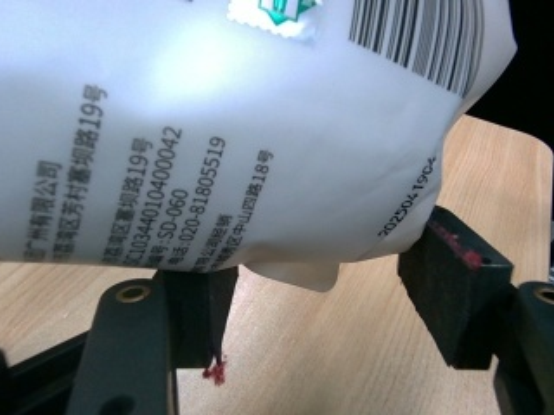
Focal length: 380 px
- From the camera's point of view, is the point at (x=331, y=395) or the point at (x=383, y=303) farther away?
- The point at (x=383, y=303)
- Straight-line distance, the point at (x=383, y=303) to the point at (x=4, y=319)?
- 15.7 centimeters
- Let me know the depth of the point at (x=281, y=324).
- 15.7 centimeters
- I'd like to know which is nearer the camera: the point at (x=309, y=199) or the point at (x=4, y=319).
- The point at (x=309, y=199)
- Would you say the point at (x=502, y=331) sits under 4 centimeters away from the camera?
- Nope
